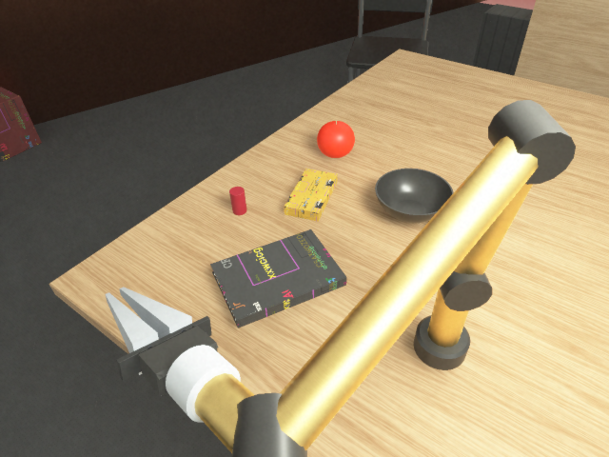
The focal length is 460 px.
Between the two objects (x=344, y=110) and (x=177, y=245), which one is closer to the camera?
(x=177, y=245)

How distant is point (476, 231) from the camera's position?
0.379m

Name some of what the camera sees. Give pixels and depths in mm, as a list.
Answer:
- box (311, 194): 875 mm
- cylinder (238, 200): 844 mm
- bowl (412, 194): 890 mm
- book (276, 277): 725 mm

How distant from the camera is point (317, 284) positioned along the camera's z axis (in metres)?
0.712

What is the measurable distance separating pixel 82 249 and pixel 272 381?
1.837 m

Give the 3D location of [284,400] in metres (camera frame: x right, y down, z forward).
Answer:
(-0.014, 0.124, 0.335)

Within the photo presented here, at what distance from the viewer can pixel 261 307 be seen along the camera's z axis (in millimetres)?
681

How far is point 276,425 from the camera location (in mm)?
324

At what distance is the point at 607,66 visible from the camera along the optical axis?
2.026m

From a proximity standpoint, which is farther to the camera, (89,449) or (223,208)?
(89,449)

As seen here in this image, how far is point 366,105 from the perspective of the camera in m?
1.178

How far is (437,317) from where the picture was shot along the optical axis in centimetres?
58.2

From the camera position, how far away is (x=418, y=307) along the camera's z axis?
0.361 meters

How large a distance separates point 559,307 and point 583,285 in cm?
6.9

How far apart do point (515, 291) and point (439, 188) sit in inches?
9.43

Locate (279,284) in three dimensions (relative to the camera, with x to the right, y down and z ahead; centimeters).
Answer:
(-3.9, 8.6, 71.4)

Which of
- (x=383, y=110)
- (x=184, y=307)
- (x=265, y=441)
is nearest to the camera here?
(x=265, y=441)

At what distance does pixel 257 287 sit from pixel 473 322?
324 millimetres
